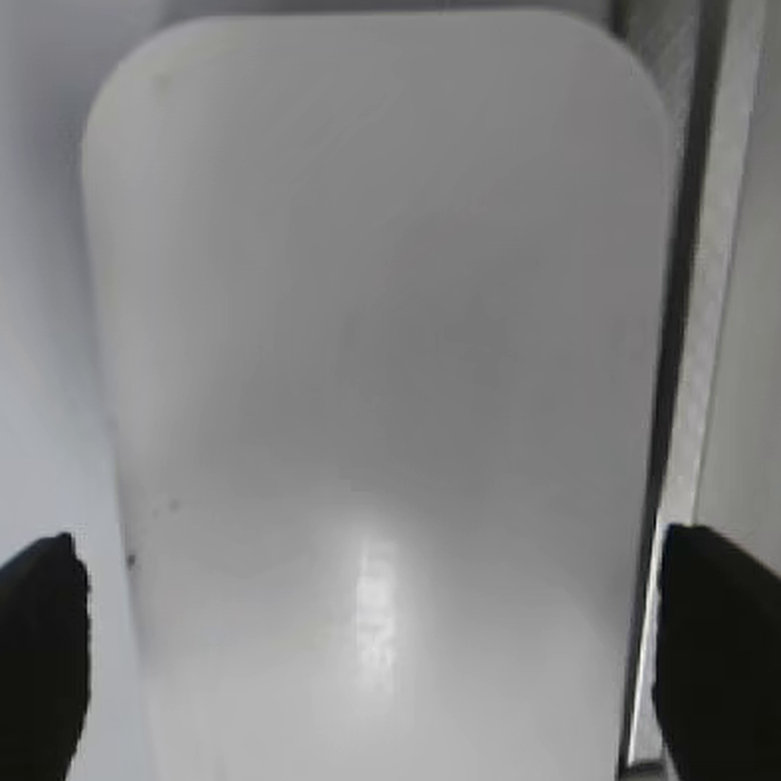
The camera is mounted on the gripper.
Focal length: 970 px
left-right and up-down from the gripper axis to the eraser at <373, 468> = 1 millimeter right and 20 millimeters up
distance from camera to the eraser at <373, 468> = 110 millimeters
